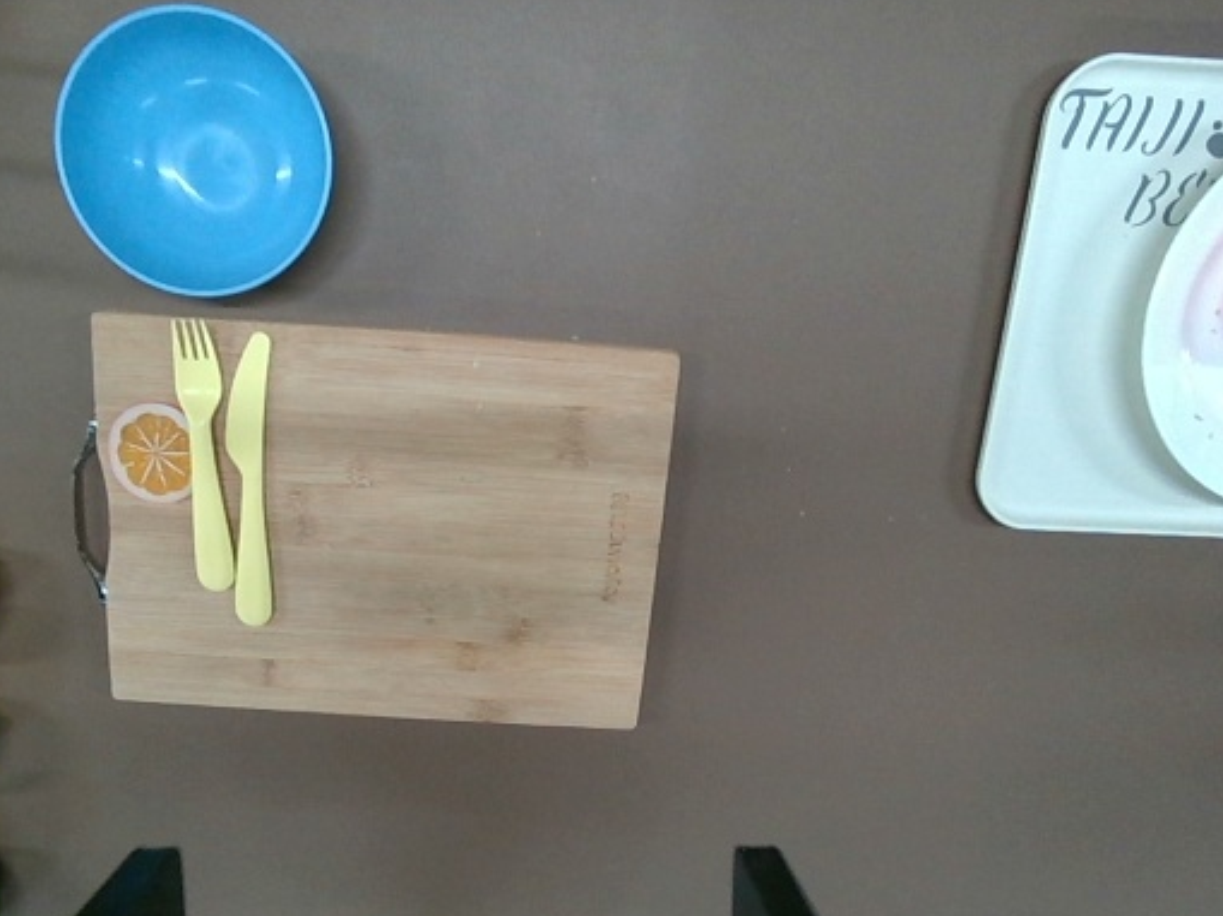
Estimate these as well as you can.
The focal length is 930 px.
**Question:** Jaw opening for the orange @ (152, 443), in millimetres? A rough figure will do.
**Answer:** roughly 46mm

